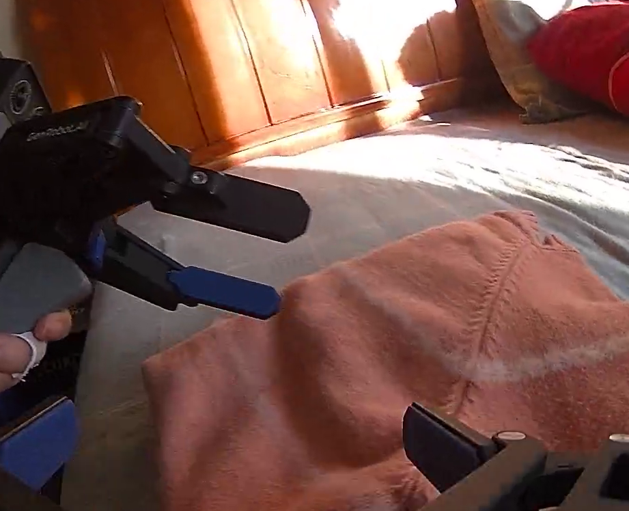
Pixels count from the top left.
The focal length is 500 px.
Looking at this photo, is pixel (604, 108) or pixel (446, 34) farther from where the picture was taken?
pixel (446, 34)
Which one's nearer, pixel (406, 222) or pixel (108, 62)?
pixel (406, 222)
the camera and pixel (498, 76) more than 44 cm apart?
yes
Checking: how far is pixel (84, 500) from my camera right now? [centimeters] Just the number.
23
